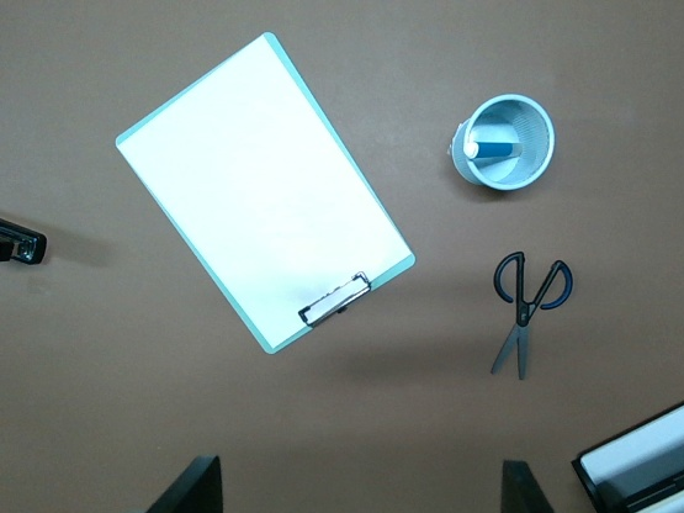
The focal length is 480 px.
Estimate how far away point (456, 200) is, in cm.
57.1
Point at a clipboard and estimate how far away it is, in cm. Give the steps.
Position in the image: (242, 159)
Opposite edges: (191, 85), (341, 309)
Size in the image = sqrt((341 - 191)^2 + (309 - 85)^2) = 270 px
Actual size ≈ 30.8 cm
Depth = focal length * actual size / size in the image = 480 * 30.8 / 270 = 54.8 cm
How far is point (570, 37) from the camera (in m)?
0.538
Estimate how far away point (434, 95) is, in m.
0.547
